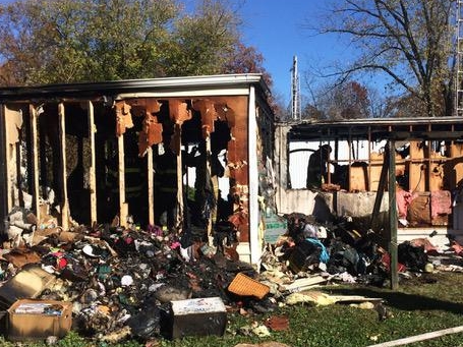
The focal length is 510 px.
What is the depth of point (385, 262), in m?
9.469
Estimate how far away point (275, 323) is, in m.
6.391
